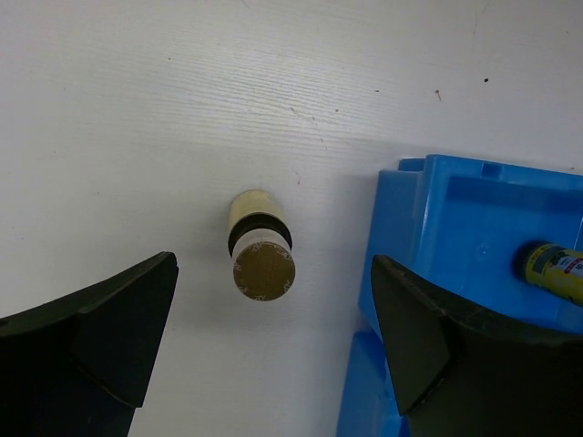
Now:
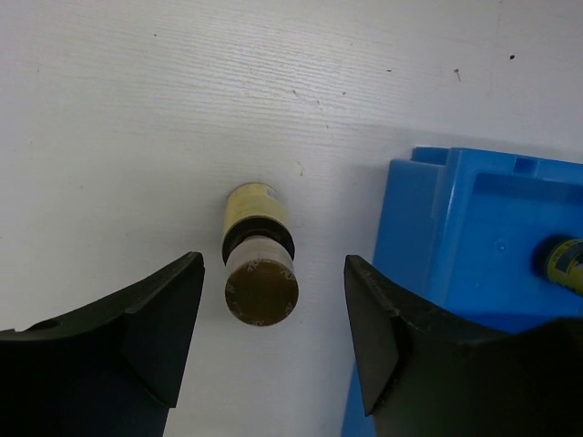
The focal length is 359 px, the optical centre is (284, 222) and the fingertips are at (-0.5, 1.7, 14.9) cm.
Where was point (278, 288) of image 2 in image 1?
[278, 266]
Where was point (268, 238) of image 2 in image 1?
[269, 229]
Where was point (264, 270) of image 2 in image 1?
[266, 251]
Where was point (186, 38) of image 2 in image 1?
[196, 61]
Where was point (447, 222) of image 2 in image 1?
[425, 225]
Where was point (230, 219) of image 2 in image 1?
[234, 218]
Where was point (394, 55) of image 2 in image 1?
[381, 77]
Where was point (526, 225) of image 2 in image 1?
[506, 231]
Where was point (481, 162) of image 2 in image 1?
[452, 166]
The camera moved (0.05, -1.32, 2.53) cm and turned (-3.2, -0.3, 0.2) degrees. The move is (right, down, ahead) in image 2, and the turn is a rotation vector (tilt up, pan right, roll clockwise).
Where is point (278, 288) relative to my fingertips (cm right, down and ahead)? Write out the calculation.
In image 1: (278, 266)
Lens distortion: small
Without the rotation = (278, 266) rotated by (3.2, 0.3, -0.2) degrees = (280, 246)
Parallax in y = 246 - 288 = -42 px
Pixels from centre = 246 - 222 = 24 px
Depth = (focal length * move down - pixels from centre * move ahead) / parallax = (359 * (-1.32) - 24 * 2.53) / (-42) = (-473.88 - 60.72) / (-42) = -534.6 / (-42) = 12.7 cm
Right of the camera = (x - centre x) * depth / focal length = (278 - 284) * 12.7 / 359 = -0.2 cm
Down from the camera = (y - centre y) * depth / focal length = (288 - 222) * 12.7 / 359 = 2.3 cm
From the fingertips = (right, down, depth) - fingertips = (-0.2, 2.3, 12.7) - (-0.5, 1.7, 14.9) = (0.3, 0.6, -2.2) cm
Would closing now pinch that exact spot? maybe
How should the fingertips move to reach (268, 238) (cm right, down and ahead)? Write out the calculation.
In image 1: (269, 229)
Lens distortion: small
Without the rotation = (269, 229) rotated by (3.2, 0.3, -0.2) degrees = (271, 209)
Parallax in y = 209 - 238 = -29 px
Pixels from centre = 209 - 222 = -13 px
Depth = (focal length * move down - pixels from centre * move ahead) / parallax = (359 * (-1.32) - (-13) * 2.53) / (-29) = (-473.88 - (-32.89)) / (-29) = -440.99 / (-29) = 15.2 cm
Right of the camera = (x - centre x) * depth / focal length = (268 - 284) * 15.2 / 359 = -0.7 cm
Down from the camera = (y - centre y) * depth / focal length = (238 - 222) * 15.2 / 359 = 0.7 cm
From the fingertips = (right, down, depth) - fingertips = (-0.7, 0.7, 15.2) - (-0.5, 1.7, 14.9) = (-0.2, -1.0, 0.3) cm
Would closing now pinch that exact spot? maybe
